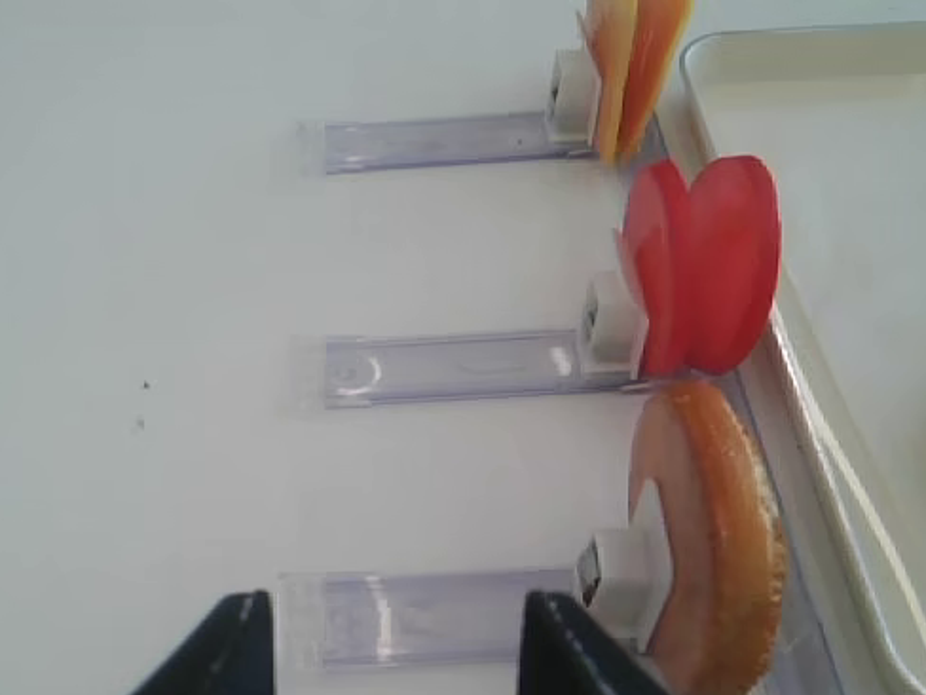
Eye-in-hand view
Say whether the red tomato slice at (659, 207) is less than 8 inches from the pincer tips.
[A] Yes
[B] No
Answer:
[B] No
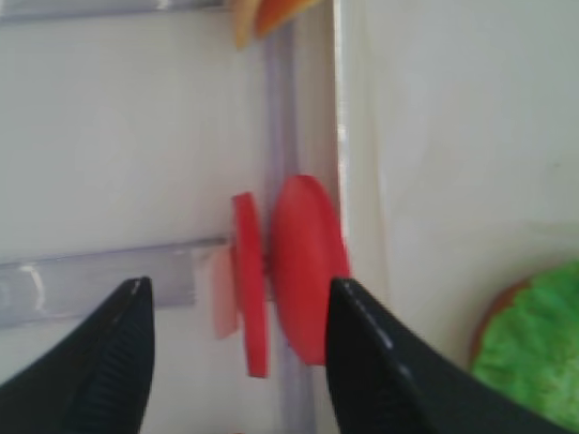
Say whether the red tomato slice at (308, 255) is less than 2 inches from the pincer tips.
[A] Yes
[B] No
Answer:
[B] No
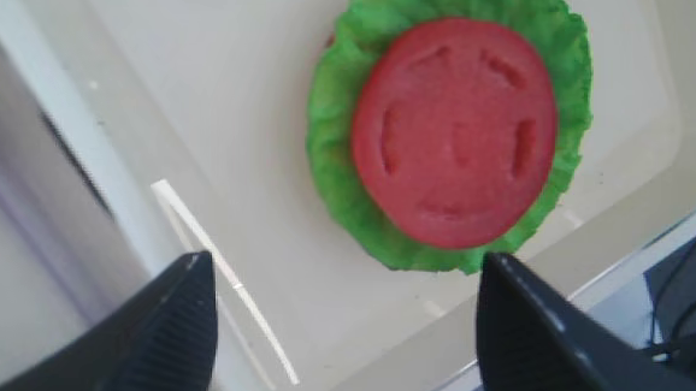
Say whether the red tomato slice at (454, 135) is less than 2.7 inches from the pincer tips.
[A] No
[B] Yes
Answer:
[A] No
